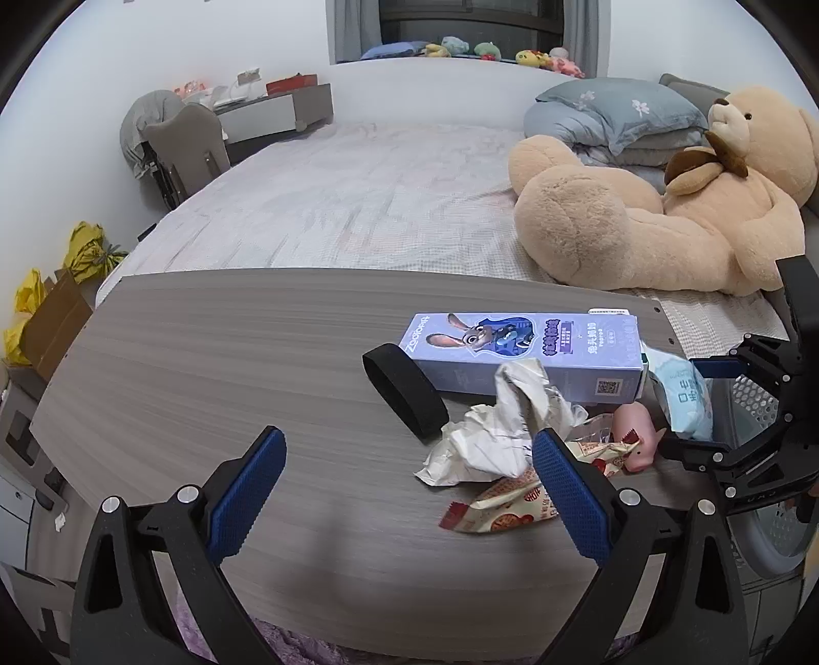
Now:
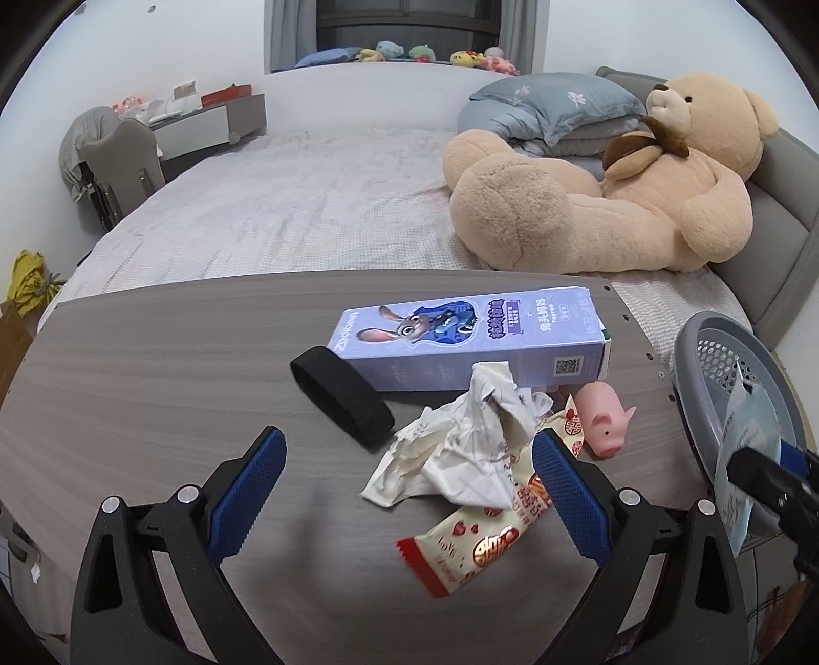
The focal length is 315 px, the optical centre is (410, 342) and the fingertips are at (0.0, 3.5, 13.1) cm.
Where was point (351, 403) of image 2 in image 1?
[413, 398]
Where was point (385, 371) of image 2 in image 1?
[448, 373]
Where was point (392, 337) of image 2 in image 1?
[458, 344]
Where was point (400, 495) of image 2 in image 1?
[445, 482]
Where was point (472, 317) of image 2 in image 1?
[530, 333]
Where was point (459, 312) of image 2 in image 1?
[519, 327]
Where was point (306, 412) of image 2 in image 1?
[370, 401]
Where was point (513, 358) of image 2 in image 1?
[560, 375]
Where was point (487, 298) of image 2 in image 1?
[545, 317]
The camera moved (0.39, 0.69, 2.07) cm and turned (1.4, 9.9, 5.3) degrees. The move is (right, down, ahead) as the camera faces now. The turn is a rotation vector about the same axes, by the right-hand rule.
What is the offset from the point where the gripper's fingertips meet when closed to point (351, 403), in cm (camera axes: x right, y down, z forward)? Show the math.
In image 1: (413, 398)
Lens distortion: too large to triangulate
Estimated depth ≈ 15.5 cm
Right of the camera = (x - centre x) * depth / focal length = (351 - 410) * 15.5 / 315 = -2.9 cm
Down from the camera = (y - centre y) * depth / focal length = (403 - 342) * 15.5 / 315 = 3.0 cm
Offset = (right, down, depth) - fingertips = (-2.9, 3.0, 15.5) - (0.0, 3.5, 13.1) = (-2.9, -0.5, 2.4) cm
Between the fingers? no
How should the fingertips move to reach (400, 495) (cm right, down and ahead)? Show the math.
In image 1: (445, 482)
Lens distortion: small
Without the rotation = (445, 482) rotated by (-1.4, -9.9, -5.3) degrees = (404, 489)
Parallax in y = 489 - 495 = -6 px, too small to triangulate
Estimated depth ≈ 14.3 cm
Right of the camera ≈ -0.5 cm
Down from the camera ≈ 7.6 cm
Offset = (right, down, depth) - fingertips = (-0.5, 7.6, 14.3) - (0.0, 3.5, 13.1) = (-0.5, 4.1, 1.2) cm
Between the fingers? no
